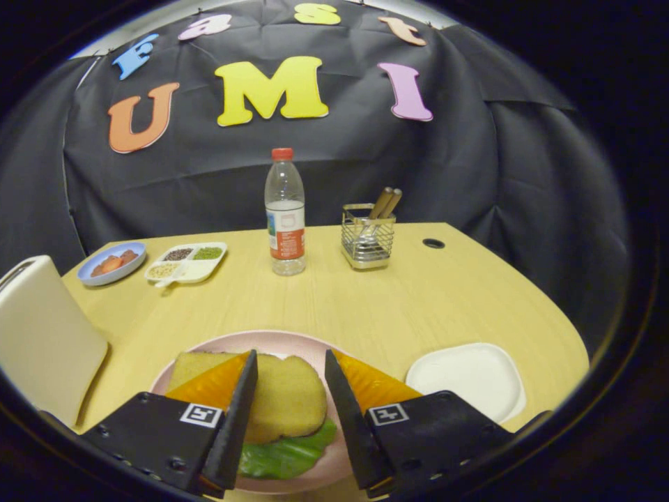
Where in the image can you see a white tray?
(472, 376)

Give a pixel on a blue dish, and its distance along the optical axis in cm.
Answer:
(111, 265), 31.8 cm

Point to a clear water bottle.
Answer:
[284, 212]

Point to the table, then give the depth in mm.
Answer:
[334, 300], 320 mm

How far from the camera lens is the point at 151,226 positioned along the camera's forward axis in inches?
23.98

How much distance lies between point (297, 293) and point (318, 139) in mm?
575

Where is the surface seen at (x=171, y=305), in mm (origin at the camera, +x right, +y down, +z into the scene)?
(-252, 98, 274)

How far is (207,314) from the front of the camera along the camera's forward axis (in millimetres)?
267

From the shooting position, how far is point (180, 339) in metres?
0.213

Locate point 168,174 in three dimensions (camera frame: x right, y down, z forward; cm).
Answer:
(-54.3, -30.7, 56.2)

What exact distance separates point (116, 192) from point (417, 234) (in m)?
1.051

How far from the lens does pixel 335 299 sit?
0.322 meters

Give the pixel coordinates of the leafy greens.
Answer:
[284, 457]

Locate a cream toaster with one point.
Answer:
(37, 335)

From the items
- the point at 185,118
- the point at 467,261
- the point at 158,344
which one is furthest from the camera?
the point at 185,118

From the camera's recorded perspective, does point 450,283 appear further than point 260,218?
No

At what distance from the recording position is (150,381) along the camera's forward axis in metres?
0.137

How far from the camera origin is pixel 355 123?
2.061 feet

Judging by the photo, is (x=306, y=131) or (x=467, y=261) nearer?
(x=467, y=261)

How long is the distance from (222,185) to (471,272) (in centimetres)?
74.1

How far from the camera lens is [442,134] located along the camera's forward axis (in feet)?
2.227

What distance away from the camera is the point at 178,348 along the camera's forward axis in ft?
0.648

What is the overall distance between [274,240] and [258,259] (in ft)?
0.361
